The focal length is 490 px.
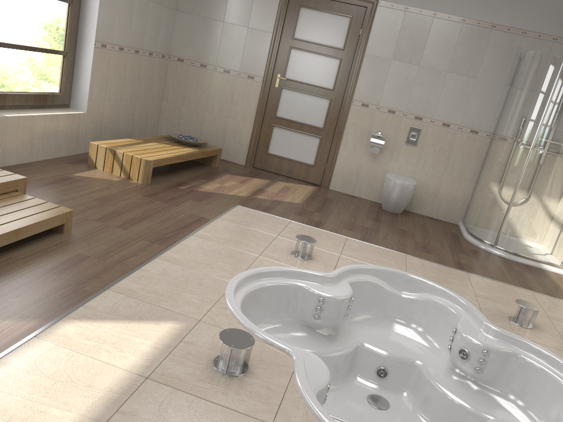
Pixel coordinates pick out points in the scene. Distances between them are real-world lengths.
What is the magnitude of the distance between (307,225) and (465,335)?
1636 millimetres

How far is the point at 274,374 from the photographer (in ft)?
6.68

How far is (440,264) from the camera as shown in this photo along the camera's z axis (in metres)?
3.97

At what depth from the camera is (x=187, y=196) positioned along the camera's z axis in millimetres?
4191

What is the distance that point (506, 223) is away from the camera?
4633 mm

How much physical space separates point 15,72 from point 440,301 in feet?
12.2

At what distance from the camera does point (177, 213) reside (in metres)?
3.71

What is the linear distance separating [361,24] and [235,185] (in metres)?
2.26

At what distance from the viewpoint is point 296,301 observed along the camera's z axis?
10.3 feet

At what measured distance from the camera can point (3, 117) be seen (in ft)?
12.1

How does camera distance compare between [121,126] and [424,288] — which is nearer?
[424,288]

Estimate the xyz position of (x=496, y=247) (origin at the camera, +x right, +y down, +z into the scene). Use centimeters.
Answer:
(208, 35, 470)

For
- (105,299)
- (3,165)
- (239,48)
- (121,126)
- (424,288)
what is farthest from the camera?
(239,48)

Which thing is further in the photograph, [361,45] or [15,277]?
[361,45]

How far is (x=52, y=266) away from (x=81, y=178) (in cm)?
167

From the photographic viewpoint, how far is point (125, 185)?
4068mm

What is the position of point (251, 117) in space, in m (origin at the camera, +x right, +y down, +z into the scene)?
(-0.36, -1.12, 5.83)

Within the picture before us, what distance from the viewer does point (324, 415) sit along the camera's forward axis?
183cm

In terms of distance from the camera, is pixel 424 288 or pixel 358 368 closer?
pixel 358 368

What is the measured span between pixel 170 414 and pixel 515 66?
4904 millimetres

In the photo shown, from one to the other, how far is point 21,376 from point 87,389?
0.23 m

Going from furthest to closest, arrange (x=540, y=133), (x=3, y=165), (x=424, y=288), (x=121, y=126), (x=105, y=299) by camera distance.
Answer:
1. (x=121, y=126)
2. (x=540, y=133)
3. (x=3, y=165)
4. (x=424, y=288)
5. (x=105, y=299)

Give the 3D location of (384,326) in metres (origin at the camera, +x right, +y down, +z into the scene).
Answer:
(0.74, 0.84, 3.53)
